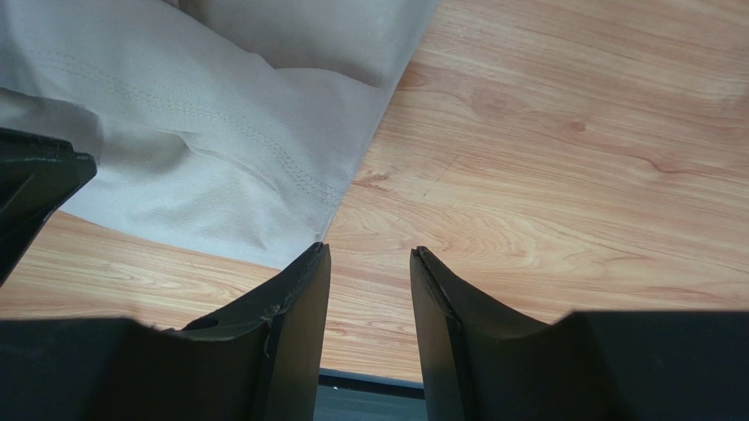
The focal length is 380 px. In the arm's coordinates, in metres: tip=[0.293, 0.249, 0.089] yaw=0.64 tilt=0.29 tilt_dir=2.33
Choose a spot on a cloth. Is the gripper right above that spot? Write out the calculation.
Cloth: pixel (219, 97)
Where the gripper would land: (373, 164)
Offset right in the image: about -0.063 m
Offset up in the image: about 0.049 m
Image right, in the arm's axes = (cos(yaw), sin(yaw)) = (cos(0.64), sin(0.64)) = (0.802, 0.597)
Image up, in the arm's axes = (-sin(yaw), cos(yaw)) = (-0.597, 0.802)
Move = offset right * image right + offset up * image up = -0.063 * (0.802, 0.597) + 0.049 * (-0.597, 0.802) = (-0.080, 0.002) m
Goal = tip + move = (0.293, 0.249) + (-0.080, 0.002) = (0.213, 0.251) m
Length of the move = sqrt((-0.080)^2 + 0.002^2) = 0.080 m
Lined up (within 0.02 m)? 0.080 >= 0.02, so no
